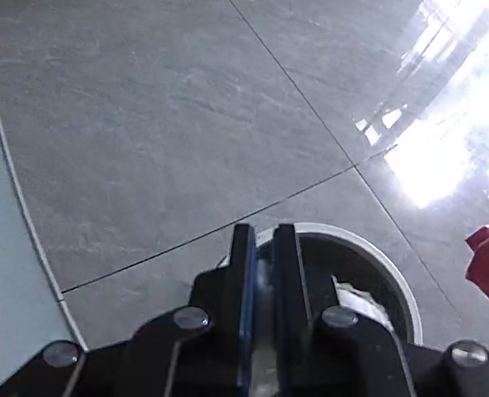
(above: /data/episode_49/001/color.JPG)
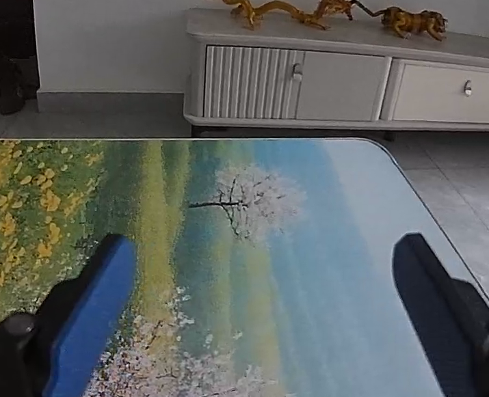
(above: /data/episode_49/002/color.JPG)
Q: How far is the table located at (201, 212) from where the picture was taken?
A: approximately 41.2 cm
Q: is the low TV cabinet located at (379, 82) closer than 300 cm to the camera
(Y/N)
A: Y
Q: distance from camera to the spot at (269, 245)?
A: approximately 38.2 cm
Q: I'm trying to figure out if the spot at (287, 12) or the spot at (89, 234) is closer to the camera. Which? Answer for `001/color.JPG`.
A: the spot at (89, 234)
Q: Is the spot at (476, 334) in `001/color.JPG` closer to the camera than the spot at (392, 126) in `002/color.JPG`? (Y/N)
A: Y
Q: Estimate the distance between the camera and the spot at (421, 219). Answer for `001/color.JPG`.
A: approximately 85.8 cm
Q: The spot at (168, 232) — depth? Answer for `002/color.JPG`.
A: approximately 38.5 cm
